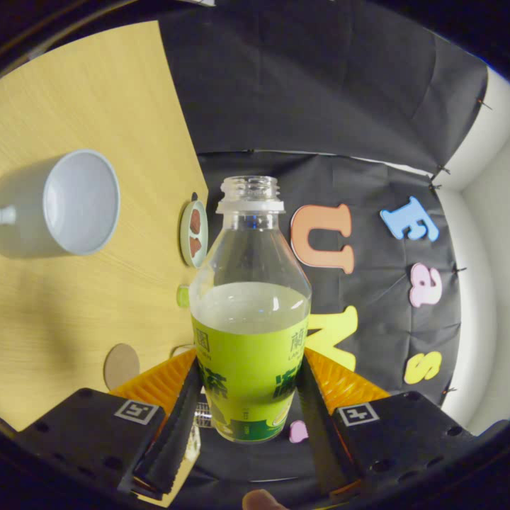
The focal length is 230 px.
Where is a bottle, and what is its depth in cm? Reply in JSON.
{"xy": [248, 292], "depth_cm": 9.2}
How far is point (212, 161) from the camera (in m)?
0.954
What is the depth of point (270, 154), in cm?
97.7
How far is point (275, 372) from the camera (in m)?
0.095
